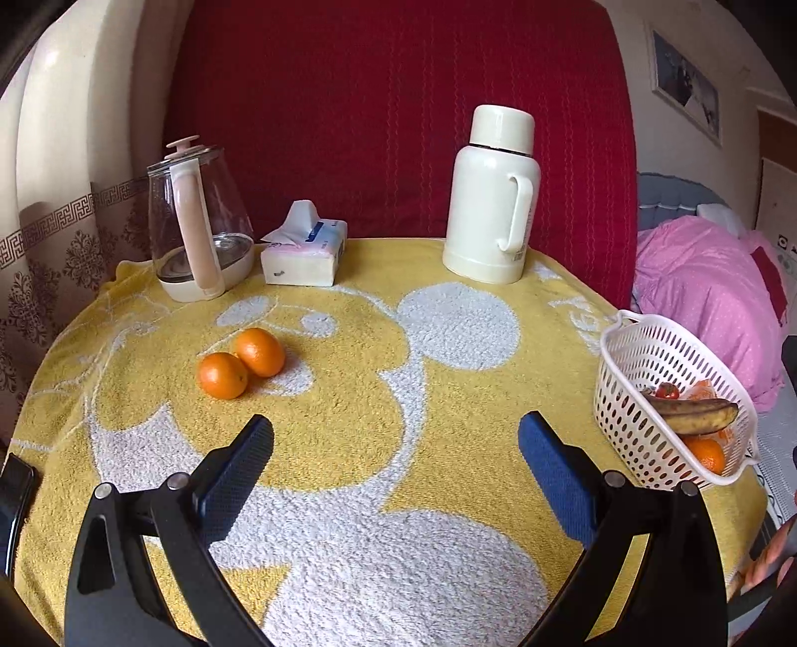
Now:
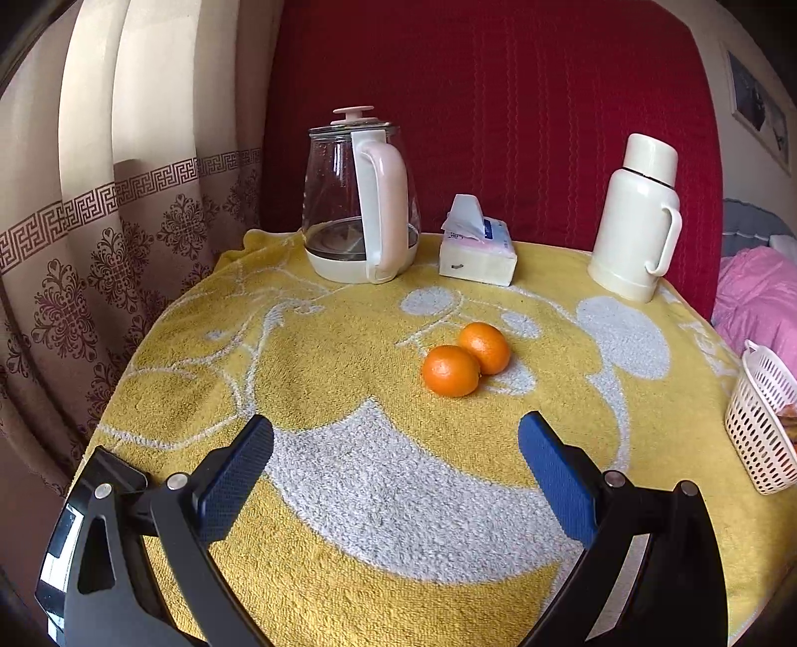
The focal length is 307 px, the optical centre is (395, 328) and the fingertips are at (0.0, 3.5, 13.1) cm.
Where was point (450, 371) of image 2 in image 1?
[216, 376]
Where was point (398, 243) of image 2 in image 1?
[207, 263]
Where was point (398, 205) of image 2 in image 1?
[199, 229]
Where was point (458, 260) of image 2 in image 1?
[278, 267]
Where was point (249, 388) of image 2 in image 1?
[93, 400]
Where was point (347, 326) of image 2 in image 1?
[168, 342]
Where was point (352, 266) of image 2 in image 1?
[189, 286]
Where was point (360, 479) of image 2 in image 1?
[145, 468]
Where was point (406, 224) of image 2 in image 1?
[211, 245]
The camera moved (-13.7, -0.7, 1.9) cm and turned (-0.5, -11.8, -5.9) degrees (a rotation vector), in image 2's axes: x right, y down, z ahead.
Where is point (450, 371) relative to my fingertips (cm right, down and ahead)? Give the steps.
Same point in image 1: (216, 376)
Lens distortion: too large to triangulate
Estimated depth ≈ 20.9 cm
Right of the camera = (x - centre x) · depth / focal length = (450 - 395) · 20.9 / 307 = 3.7 cm
Down from the camera = (y - centre y) · depth / focal length = (371 - 328) · 20.9 / 307 = 2.9 cm
From the fingertips = (right, down, depth) - fingertips = (3.7, 2.9, 20.9) - (0.0, 3.5, 13.1) = (3.7, -0.6, 7.8) cm
Between the fingers? no
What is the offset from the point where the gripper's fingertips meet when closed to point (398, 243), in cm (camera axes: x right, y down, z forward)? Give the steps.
Same point in image 1: (207, 263)
Lens distortion: too large to triangulate
Estimated depth ≈ 28.8 cm
Right of the camera ≈ 0.3 cm
Down from the camera ≈ -8.2 cm
From the fingertips = (right, down, depth) - fingertips = (0.3, -8.2, 28.8) - (0.0, 3.5, 13.1) = (0.3, -11.7, 15.7) cm
Between the fingers? no
